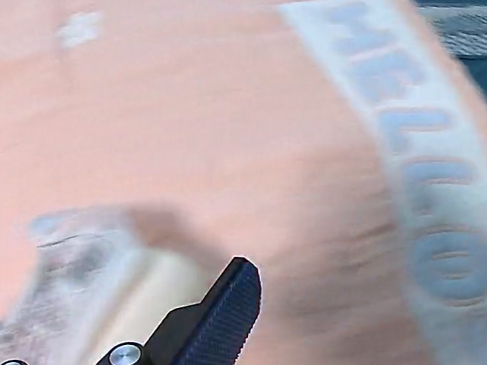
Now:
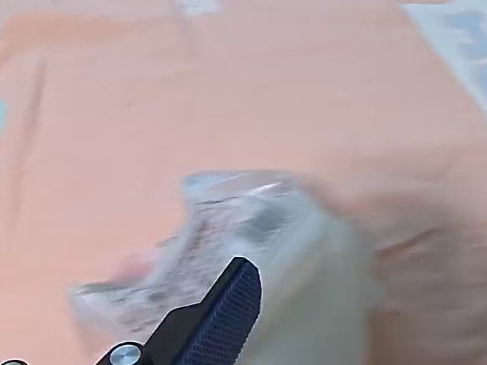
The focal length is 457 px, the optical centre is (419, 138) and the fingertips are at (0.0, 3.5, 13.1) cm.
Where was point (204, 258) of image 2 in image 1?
[43, 299]
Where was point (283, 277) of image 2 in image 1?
[105, 312]
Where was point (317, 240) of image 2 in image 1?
[135, 275]
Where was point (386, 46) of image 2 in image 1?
[258, 52]
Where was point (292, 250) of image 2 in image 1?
[111, 288]
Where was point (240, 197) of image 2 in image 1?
[74, 237]
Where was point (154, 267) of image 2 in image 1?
[12, 309]
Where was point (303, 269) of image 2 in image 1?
[126, 305]
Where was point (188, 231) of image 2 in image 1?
[34, 273]
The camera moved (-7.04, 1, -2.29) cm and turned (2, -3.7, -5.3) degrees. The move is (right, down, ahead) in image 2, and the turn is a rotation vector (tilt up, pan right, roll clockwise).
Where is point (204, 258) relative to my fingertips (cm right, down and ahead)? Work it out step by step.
Match in image 1: (43, 299)
Lens distortion: too large to triangulate
Depth by eye ≈ 16.7 cm
Right of the camera ≈ -8.8 cm
Down from the camera ≈ 4.9 cm
Offset = (right, down, depth) - fingertips = (-8.8, 4.9, 16.7) - (0.0, 3.5, 13.1) = (-8.8, 1.4, 3.6) cm
Between the fingers? no
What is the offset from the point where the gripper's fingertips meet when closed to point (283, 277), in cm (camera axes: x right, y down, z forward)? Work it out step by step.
Match in image 1: (105, 312)
Lens distortion: too large to triangulate
Depth by eye ≈ 17.0 cm
Right of the camera ≈ -5.4 cm
Down from the camera ≈ 5.5 cm
Offset = (right, down, depth) - fingertips = (-5.4, 5.5, 17.0) - (0.0, 3.5, 13.1) = (-5.4, 2.0, 3.9) cm
Between the fingers? no
